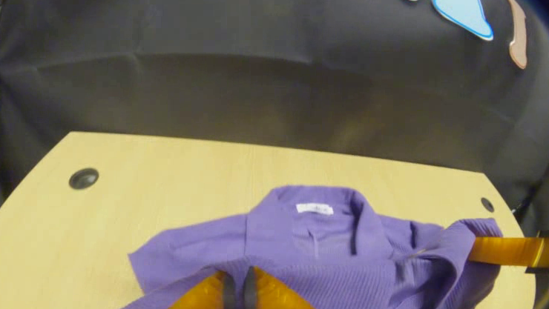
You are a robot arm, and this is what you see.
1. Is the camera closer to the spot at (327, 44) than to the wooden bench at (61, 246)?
no
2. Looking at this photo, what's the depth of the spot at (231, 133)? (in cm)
45.2 centimetres
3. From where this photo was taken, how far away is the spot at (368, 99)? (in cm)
40.8 centimetres
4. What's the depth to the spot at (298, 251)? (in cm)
25.2 centimetres
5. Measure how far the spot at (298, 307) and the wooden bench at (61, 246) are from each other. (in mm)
298 millimetres
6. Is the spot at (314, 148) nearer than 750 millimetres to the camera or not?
yes
